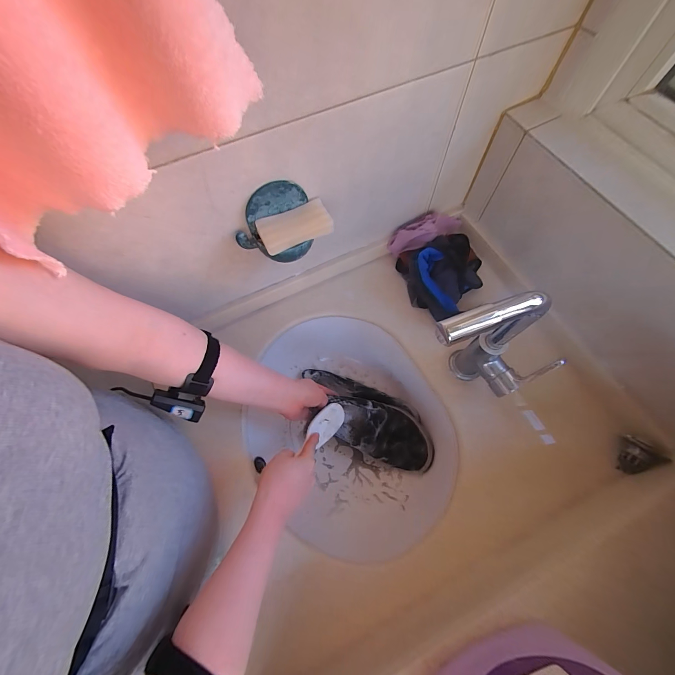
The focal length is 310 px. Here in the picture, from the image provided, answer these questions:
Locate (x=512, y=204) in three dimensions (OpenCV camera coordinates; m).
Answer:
(0.310, -0.235, 0.542)

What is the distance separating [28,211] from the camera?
24.9 centimetres

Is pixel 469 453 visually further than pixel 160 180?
Yes

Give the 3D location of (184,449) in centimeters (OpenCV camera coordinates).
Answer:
(-20.7, 15.2, 41.3)

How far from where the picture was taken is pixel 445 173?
0.53 meters

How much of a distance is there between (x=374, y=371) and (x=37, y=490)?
22.75 inches

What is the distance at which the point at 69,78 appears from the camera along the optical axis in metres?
0.17

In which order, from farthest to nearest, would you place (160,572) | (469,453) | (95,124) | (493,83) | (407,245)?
(407,245) → (469,453) → (493,83) → (160,572) → (95,124)

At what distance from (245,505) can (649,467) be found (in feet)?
1.97

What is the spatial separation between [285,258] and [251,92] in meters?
0.24

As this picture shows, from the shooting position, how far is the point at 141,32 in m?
0.17

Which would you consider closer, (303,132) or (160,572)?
(160,572)

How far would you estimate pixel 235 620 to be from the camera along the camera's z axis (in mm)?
277

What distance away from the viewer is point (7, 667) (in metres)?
0.16

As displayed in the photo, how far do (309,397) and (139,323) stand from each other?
0.883 feet

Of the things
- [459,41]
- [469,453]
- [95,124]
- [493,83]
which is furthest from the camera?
[469,453]

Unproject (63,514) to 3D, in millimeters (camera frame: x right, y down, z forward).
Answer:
(-185, 119, 206)

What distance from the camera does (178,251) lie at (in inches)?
16.75

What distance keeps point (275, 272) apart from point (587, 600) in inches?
23.81

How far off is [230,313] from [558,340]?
586 millimetres

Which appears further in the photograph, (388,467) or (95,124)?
(388,467)

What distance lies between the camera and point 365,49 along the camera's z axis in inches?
12.26

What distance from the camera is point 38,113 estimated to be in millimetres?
165
